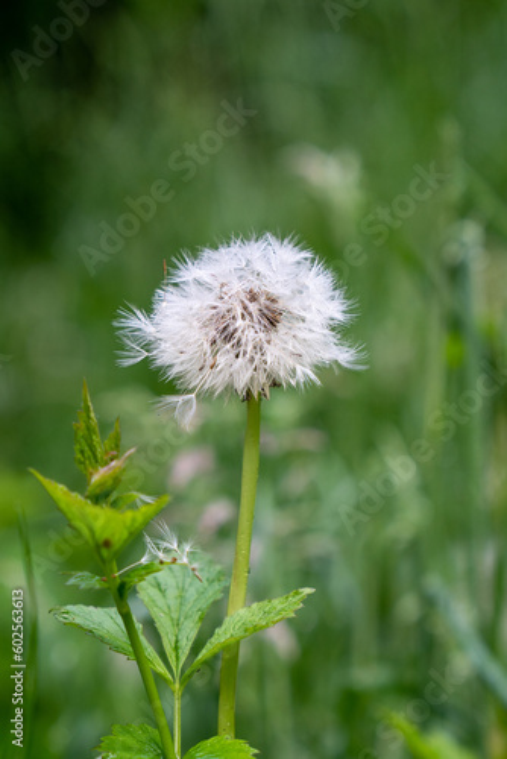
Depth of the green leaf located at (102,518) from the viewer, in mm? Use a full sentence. From the lens, the green leaf located at (102,518) is about 240 mm away.
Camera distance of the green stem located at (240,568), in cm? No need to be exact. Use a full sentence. The green stem located at (240,568) is at a depth of 26 cm.
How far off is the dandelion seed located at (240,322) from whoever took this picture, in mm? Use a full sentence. Measured from the camera, the dandelion seed located at (240,322) is 282 mm away.
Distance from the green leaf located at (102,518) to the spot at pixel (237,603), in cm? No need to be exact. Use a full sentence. The real-world distance between the spot at pixel (237,603) and the green leaf located at (102,518) is approximately 4 cm.
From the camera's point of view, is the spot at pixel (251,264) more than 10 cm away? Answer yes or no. yes
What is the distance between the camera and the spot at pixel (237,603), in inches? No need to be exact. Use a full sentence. In camera coordinates, the spot at pixel (237,603) has a depth of 10 in.
